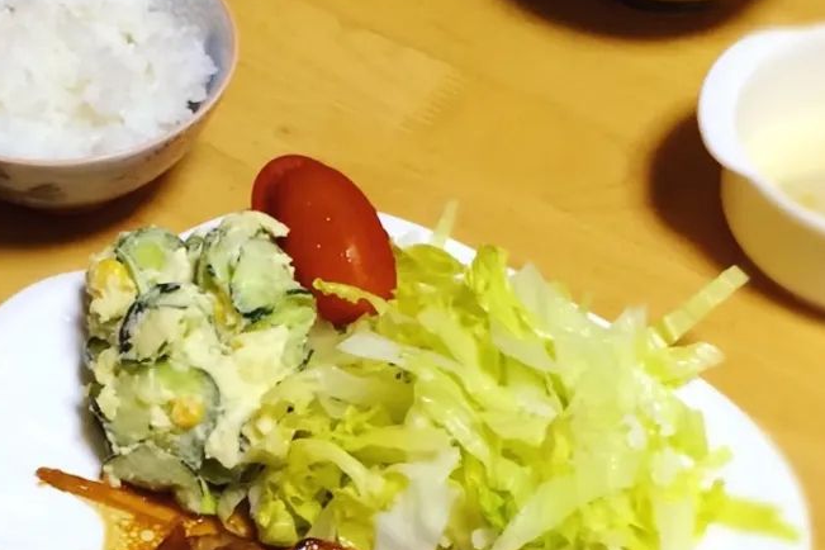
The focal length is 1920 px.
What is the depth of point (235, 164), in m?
0.587
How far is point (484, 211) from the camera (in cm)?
57.6
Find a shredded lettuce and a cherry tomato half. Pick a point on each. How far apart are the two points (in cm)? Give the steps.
Shredded lettuce: at (507, 455), depth ≈ 49.3 cm
Cherry tomato half: at (327, 232), depth ≈ 51.8 cm
Difference across the image ≈ 7.3 cm
Depth difference = 51.8 − 49.3 = 2.5 cm
Straight-line distance = √(difference across the image² + depth difference²) = √(7.3² + 2.5²) = 7.7 cm
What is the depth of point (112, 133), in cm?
55.1
